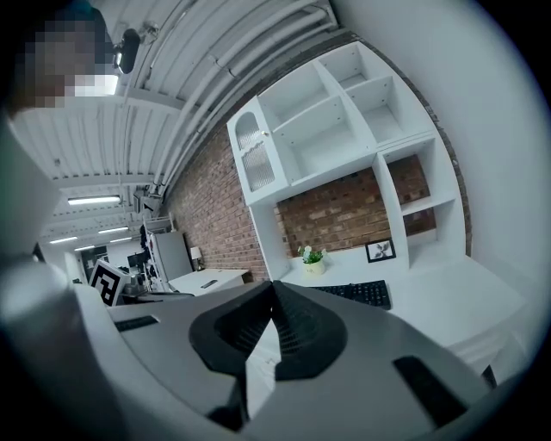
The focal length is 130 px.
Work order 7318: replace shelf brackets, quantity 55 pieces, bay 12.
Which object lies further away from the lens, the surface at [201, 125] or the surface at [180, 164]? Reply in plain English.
Of the surface at [201, 125] and the surface at [180, 164], the camera is farther from the surface at [180, 164].
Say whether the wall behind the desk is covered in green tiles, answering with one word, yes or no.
No
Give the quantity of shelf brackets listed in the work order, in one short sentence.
The work order lists 55 pieces.
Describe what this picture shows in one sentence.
A fisheye view past a black gripper shows a white desk with a shelving hutch, a keyboard, a small potted plant and a framed picture, set against a brick wall in a large room with exposed ceiling pipes.
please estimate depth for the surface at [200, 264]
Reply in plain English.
The picture puts the surface at [200, 264] at a depth of 1.87 metres.
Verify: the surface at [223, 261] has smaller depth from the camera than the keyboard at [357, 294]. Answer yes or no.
no
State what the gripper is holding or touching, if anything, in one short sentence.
The gripper does not appear to be holding anything.
